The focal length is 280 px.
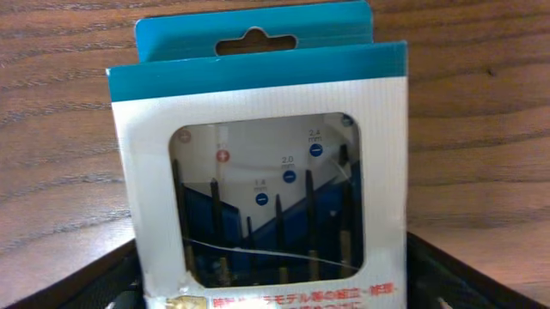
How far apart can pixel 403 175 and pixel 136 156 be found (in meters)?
0.067

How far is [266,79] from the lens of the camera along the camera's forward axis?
0.067 meters

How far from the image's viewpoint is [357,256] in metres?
0.075

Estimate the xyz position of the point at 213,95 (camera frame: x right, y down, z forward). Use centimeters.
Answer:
(-1.4, -1.4, 6.7)

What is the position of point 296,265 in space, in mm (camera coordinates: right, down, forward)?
(7, 30, 75)

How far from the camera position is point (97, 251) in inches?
3.82

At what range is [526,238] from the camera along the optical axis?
0.328 ft

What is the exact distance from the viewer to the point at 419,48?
0.090 metres

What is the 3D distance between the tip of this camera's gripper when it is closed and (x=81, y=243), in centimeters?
6.7

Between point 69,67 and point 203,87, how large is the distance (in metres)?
0.054

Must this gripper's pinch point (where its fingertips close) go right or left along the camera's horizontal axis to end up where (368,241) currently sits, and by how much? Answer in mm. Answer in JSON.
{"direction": "right", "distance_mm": 25}

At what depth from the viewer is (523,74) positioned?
91 millimetres

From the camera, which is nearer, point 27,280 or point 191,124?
point 191,124

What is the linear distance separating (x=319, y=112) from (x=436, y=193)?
59 millimetres

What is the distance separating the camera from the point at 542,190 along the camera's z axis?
97mm

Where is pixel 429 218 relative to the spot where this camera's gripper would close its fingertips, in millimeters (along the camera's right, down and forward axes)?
(56, -12, 3)

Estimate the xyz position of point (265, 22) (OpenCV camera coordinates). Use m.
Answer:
(-0.002, -0.039, 0.083)

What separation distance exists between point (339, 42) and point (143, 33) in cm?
5.9

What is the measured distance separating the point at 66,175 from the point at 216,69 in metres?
0.068

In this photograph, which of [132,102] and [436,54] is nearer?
[132,102]

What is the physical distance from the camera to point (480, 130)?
0.094 meters

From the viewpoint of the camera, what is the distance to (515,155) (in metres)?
0.095

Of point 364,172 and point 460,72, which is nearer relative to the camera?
point 364,172

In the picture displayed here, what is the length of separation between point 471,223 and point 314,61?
0.274 feet
